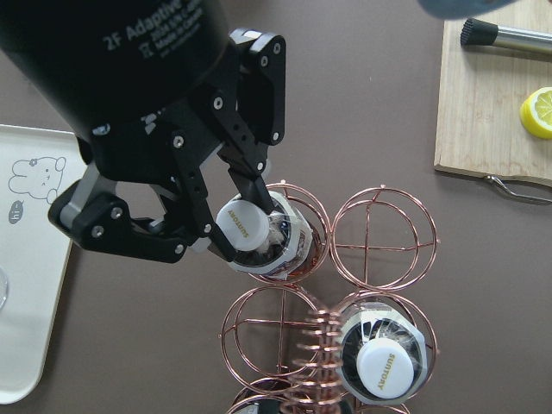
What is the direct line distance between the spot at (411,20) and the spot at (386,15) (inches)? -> 1.3
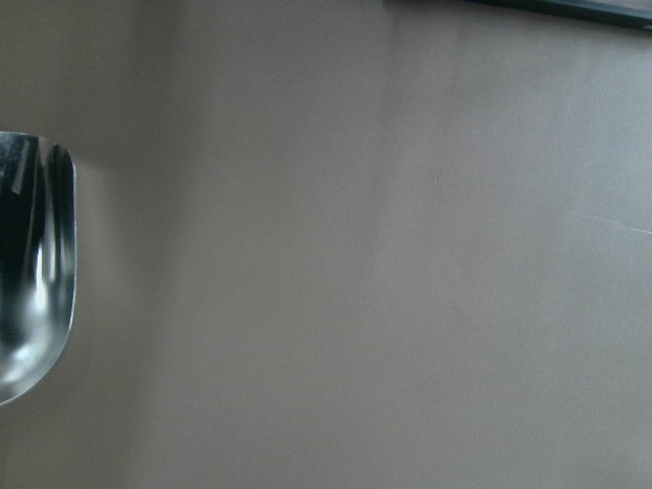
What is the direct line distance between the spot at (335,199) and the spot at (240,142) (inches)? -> 2.6
